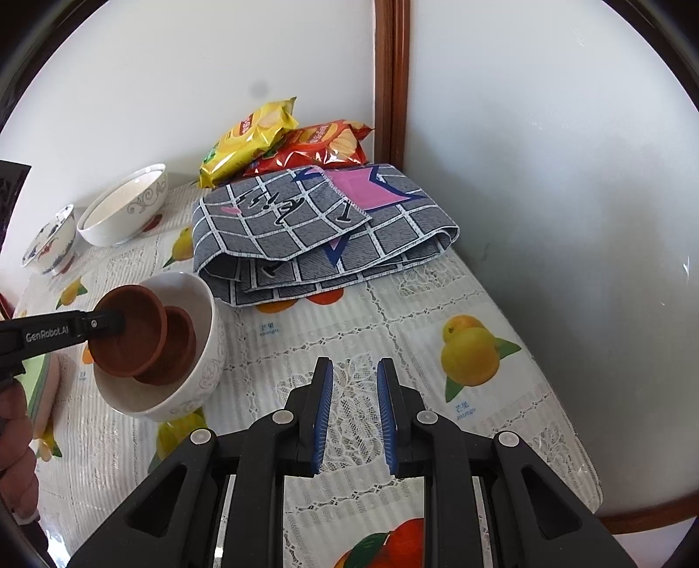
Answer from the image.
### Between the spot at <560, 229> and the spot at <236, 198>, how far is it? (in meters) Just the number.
0.393

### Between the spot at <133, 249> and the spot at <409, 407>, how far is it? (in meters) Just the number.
0.420

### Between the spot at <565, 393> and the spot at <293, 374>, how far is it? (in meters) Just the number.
0.367

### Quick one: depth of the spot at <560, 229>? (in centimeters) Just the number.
24.7

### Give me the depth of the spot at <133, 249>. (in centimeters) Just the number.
29.4

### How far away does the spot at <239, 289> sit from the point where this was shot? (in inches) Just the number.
9.0

